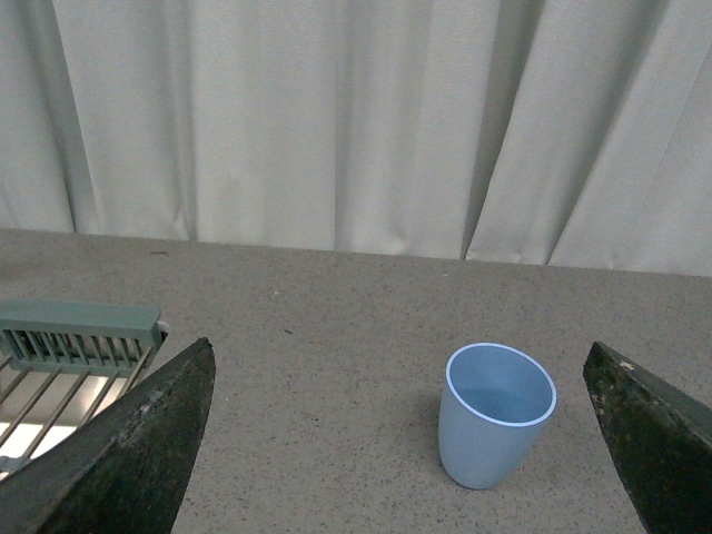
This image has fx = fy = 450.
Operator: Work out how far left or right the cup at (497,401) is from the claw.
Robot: right 0.112 m
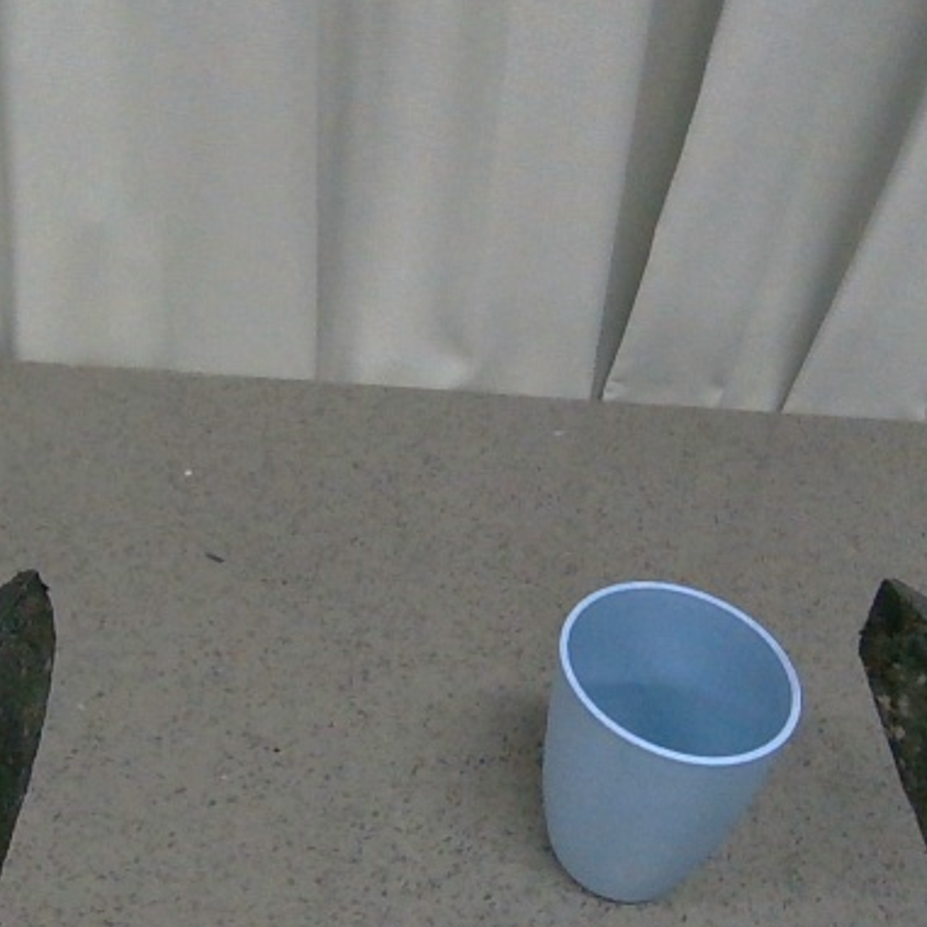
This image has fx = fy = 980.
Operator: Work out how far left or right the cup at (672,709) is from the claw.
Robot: right 0.112 m
